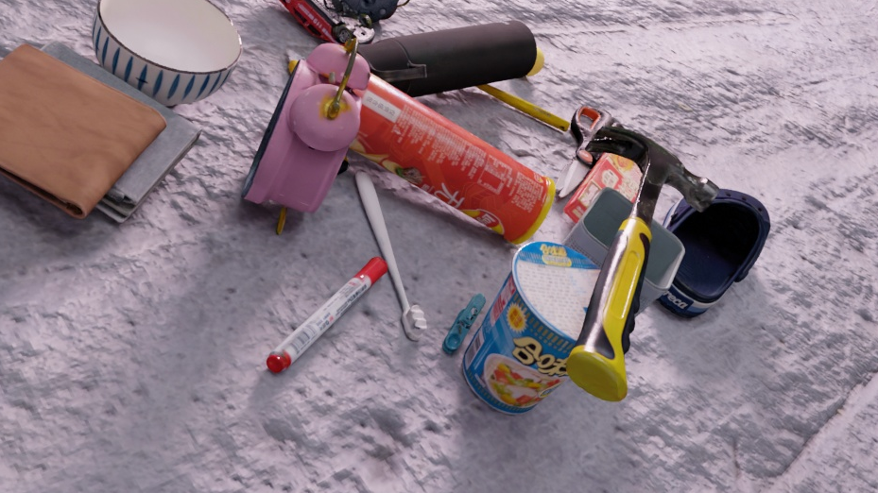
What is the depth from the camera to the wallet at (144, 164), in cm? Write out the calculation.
Opposite edges: (41, 49), (195, 143)
True size across the line of sight ≈ 13.1 cm
Size in pixels = √((195 - 41)² + (143 - 49)²) = 180 px
Focal length ≈ 870 px
Distance from the camera = focal length × true size / size in pixels = 870 × 13.1 / 180 = 63.3 cm
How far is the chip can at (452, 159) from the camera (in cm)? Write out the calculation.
Opposite edges: (361, 111), (545, 219)
True size across the line of sight ≈ 19.3 cm
Size in pixels = √((545 - 361)² + (219 - 111)²) = 213 px
Distance from the camera = focal length × true size / size in pixels = 870 × 19.3 / 213 = 78.8 cm
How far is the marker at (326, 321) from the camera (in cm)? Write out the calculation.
Opposite edges: (269, 369), (384, 261)
True size across the line of sight ≈ 11.7 cm
Size in pixels = √((384 - 269)² + (369 - 261)²) = 158 px
Distance from the camera = focal length × true size / size in pixels = 870 × 11.7 / 158 = 64.4 cm
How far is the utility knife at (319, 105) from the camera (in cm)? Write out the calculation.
Opposite edges: (342, 47), (317, 153)
True size across the line of sight ≈ 10.2 cm
Size in pixels = √((342 - 317)² + (153 - 47)²) = 109 px
Distance from the camera = focal length × true size / size in pixels = 870 × 10.2 / 109 = 81.4 cm
